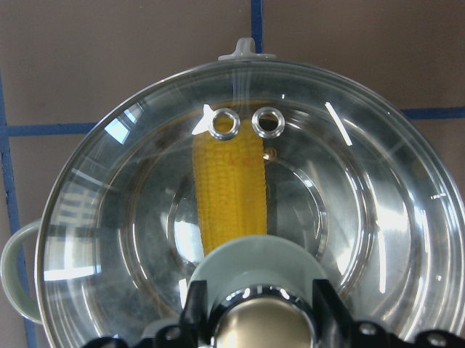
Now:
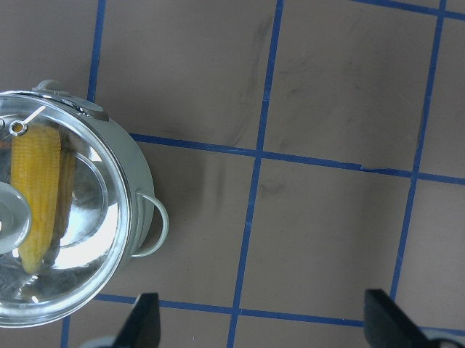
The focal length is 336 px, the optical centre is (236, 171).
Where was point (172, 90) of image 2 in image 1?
[380, 33]
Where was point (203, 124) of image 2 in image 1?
[430, 79]
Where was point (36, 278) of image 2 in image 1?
out of view
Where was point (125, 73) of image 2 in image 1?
[305, 20]
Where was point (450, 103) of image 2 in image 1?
out of view
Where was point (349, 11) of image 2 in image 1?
out of view
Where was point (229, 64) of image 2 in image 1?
out of view
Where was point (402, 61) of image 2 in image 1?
out of view
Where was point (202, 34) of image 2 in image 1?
out of view
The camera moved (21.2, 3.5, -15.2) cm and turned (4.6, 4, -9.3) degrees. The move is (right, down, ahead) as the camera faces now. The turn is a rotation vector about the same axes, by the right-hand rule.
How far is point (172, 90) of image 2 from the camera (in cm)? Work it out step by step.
In image 1: (380, 33)
Lens distortion: small
With the camera's turn undone = (380, 33) rotated by (-4.6, -4, 9.3) degrees = (367, 88)
Parallax in x = 367 - 172 = 195 px
Pixels from centre = 367 - 236 = 131 px
Depth = (focal length * move right - pixels from centre * move ahead) / parallax = (336 * 21.2 - 131 * (-15.2)) / 195 = (7123.2 - (-1991.2)) / 195 = 9114.4 / 195 = 46.7 cm
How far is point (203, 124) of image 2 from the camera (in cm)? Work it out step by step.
In image 1: (430, 79)
Lens distortion: small
With the camera's turn undone = (430, 79) rotated by (-4.6, -4, 9.3) degrees = (407, 139)
Parallax in x = 407 - 203 = 204 px
Pixels from centre = 407 - 236 = 171 px
Depth = (focal length * move right - pixels from centre * move ahead) / parallax = (336 * 21.2 - 171 * (-15.2)) / 204 = (7123.2 - (-2599.2)) / 204 = 9722.4 / 204 = 47.7 cm
